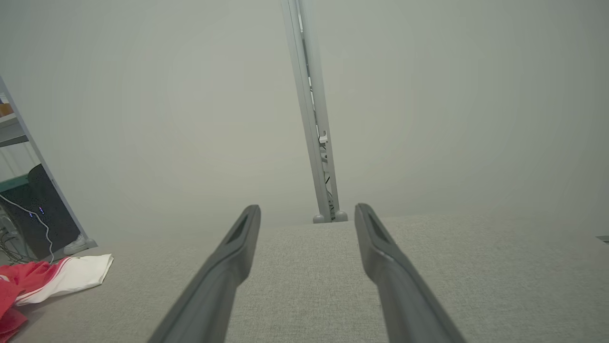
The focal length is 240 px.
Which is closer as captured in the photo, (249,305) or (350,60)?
(249,305)

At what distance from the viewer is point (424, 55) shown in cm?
56.9

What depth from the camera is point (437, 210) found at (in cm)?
70.3

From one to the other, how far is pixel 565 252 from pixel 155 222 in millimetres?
1033

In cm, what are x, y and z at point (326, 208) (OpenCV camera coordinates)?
(7.7, 11.8, 75.0)

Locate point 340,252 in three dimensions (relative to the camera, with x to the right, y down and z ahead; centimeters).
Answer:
(5.7, 12.3, 35.7)

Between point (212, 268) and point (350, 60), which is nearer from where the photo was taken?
point (212, 268)

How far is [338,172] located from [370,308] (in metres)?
0.481

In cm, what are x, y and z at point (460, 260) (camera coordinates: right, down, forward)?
(20.5, 11.5, 30.1)

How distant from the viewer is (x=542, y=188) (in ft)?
2.086

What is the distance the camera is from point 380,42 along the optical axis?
57.3 cm

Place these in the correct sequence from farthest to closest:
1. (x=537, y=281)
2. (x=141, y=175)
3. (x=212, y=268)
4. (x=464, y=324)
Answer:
1. (x=141, y=175)
2. (x=537, y=281)
3. (x=464, y=324)
4. (x=212, y=268)

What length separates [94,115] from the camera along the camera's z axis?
0.732 metres

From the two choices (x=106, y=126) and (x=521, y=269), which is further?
(x=106, y=126)

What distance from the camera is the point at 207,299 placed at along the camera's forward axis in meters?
0.064

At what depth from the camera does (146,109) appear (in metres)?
0.707

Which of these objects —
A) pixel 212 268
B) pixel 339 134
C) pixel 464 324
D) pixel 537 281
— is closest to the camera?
pixel 212 268

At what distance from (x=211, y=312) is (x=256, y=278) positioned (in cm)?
28.9

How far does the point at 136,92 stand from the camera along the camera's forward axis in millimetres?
691

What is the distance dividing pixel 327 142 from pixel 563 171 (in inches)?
25.72

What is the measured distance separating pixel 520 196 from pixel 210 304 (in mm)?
878

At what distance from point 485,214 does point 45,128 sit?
1269mm

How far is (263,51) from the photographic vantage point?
0.615m
